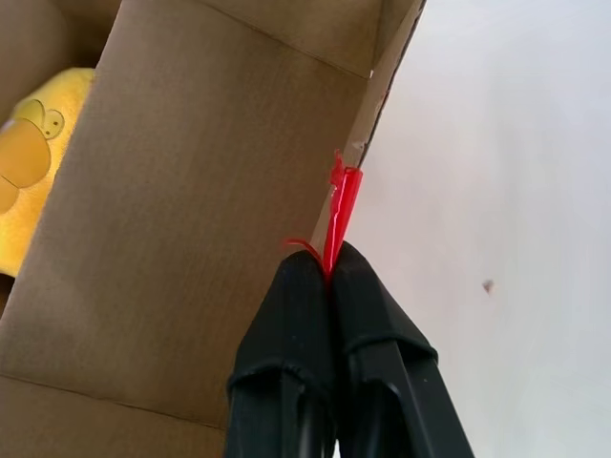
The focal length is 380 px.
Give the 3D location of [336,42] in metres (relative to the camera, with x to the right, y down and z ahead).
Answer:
(0.018, -0.083, 0.170)

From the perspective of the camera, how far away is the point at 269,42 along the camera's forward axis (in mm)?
175

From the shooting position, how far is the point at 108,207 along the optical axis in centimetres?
16.7

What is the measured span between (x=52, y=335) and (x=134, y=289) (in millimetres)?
40

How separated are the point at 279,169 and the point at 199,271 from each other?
0.058m

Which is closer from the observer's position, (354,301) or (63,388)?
(354,301)

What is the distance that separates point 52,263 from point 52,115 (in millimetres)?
75

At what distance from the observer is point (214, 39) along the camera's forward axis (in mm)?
175

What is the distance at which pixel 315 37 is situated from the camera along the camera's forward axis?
17.2 centimetres

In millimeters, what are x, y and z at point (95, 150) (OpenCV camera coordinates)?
(-90, -34, 168)

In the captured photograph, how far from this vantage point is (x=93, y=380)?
163 mm

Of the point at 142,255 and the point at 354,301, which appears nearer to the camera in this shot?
the point at 354,301

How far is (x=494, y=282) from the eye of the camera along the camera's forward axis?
189mm

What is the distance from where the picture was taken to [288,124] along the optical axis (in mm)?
174

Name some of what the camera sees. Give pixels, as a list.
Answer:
- short bright red tape strip [340,205]

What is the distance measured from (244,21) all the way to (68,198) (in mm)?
114

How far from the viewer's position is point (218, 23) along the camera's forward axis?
17.5 cm
